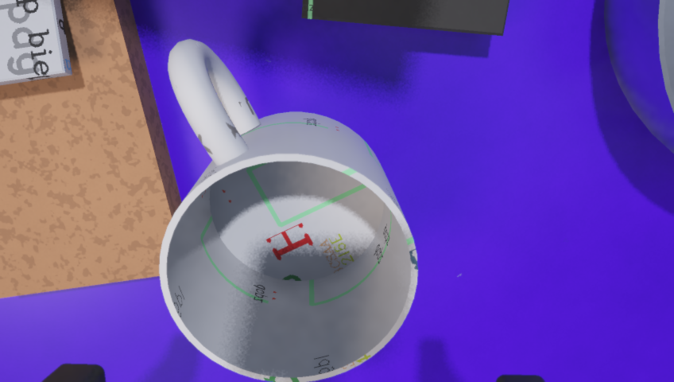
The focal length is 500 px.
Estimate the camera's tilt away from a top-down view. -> 20 deg
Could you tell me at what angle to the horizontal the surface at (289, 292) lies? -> 89 deg
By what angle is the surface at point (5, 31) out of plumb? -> 73 deg
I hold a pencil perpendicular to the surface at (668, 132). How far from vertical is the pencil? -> 87 deg
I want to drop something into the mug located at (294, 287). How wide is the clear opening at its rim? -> 3 inches
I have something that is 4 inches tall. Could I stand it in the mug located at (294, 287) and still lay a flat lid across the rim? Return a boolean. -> false
